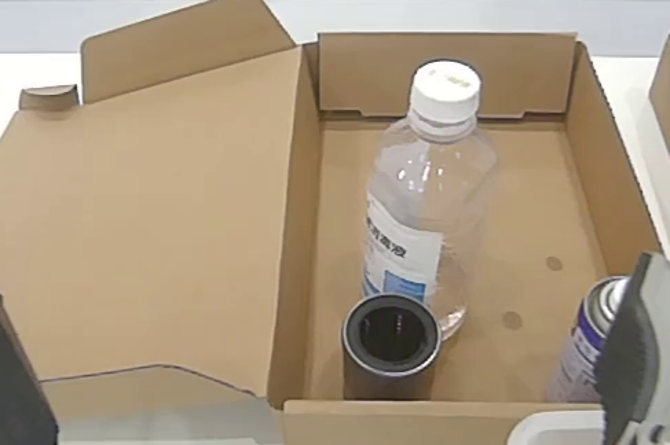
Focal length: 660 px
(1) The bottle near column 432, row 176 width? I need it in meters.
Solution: 0.059 meters.
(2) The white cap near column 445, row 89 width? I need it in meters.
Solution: 0.030 meters.
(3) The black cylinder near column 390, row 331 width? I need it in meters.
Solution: 0.048 meters.
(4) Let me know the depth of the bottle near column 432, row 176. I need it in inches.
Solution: 12.3 inches.
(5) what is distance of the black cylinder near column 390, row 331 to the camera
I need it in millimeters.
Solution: 350 millimeters.
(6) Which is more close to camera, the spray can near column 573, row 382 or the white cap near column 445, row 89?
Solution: The white cap.
